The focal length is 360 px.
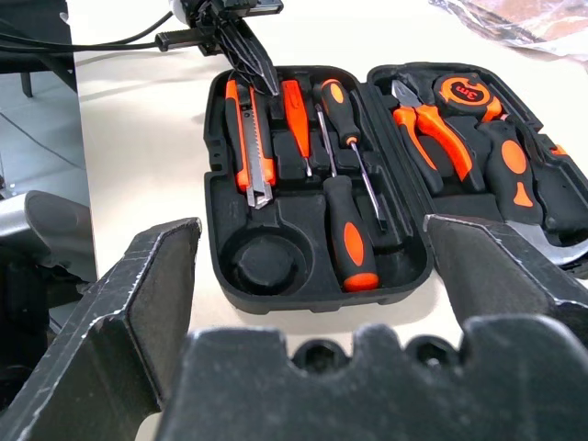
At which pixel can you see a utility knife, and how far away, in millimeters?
(251,146), 280 millimeters

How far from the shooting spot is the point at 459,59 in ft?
1.411

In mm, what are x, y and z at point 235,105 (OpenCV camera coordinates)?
(-46, -93, 301)

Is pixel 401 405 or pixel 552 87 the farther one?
pixel 552 87

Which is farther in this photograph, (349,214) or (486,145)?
(486,145)

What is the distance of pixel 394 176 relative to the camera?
27.4 centimetres

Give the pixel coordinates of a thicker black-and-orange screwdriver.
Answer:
(347, 234)

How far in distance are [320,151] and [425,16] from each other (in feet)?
1.114

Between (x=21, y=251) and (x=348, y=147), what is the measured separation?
1.071ft

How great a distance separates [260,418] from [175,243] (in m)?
0.049

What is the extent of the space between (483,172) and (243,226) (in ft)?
0.633

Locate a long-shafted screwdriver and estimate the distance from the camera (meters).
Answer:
(342, 105), 0.323 meters

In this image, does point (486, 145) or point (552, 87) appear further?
point (552, 87)

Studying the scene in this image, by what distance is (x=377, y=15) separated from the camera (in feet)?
1.601

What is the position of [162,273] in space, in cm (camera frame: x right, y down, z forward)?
(-2.5, 1.1, 7.0)

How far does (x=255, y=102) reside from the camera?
0.305m

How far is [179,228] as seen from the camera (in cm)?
8.5

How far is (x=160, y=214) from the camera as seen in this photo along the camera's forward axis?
0.880 feet

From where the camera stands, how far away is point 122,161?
0.981ft

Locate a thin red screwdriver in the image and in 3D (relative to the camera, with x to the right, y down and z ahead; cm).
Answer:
[294,115], at (0.3, -8.8, 31.2)

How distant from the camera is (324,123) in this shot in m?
0.310
